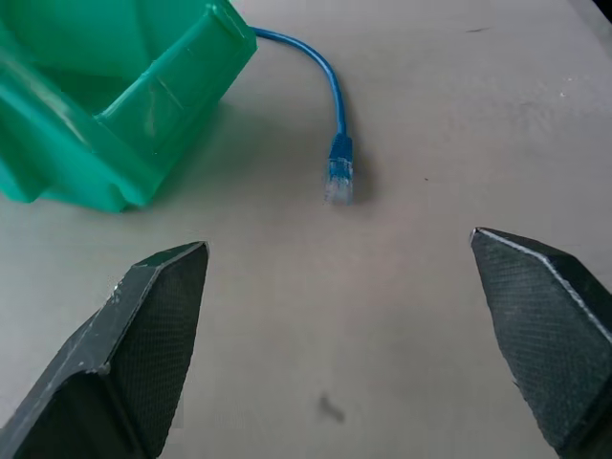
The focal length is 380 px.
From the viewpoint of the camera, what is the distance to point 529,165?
187 mm

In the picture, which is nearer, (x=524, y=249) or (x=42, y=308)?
(x=524, y=249)

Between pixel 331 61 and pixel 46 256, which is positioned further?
pixel 331 61

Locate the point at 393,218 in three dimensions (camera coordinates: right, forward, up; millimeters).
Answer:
(37, 162, 6)

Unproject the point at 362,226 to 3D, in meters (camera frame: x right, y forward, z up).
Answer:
(0.024, 0.160, 0.002)

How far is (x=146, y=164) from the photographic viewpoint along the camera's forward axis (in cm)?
15.5

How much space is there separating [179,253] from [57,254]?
0.096 metres

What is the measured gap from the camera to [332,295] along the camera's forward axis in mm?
138

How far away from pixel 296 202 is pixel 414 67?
0.149 metres

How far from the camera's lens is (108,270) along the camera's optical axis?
0.473ft

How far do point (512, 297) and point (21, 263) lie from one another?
169mm

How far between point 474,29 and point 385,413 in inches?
11.90

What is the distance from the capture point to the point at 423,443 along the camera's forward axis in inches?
4.02

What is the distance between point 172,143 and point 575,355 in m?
0.160

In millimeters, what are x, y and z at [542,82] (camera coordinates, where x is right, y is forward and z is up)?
(153, 242, 97)

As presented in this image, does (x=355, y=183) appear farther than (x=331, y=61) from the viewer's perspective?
No

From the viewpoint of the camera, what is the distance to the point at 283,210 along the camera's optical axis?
6.48 inches

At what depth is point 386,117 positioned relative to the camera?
212mm

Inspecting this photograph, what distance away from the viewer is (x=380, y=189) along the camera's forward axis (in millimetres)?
174

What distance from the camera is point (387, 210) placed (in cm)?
16.5

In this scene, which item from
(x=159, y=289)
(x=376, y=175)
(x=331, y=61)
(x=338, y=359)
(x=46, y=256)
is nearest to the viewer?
(x=159, y=289)

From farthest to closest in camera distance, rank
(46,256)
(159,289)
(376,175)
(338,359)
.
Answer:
1. (376,175)
2. (46,256)
3. (338,359)
4. (159,289)
